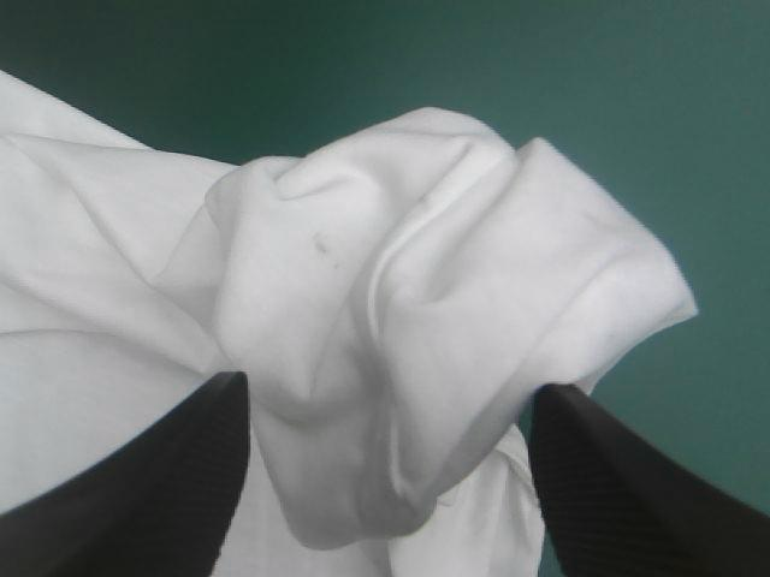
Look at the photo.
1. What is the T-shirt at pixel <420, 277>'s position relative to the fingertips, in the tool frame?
0.6 cm right, 2.7 cm up and 0.9 cm forward
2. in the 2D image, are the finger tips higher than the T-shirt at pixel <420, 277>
no
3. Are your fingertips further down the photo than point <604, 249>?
yes
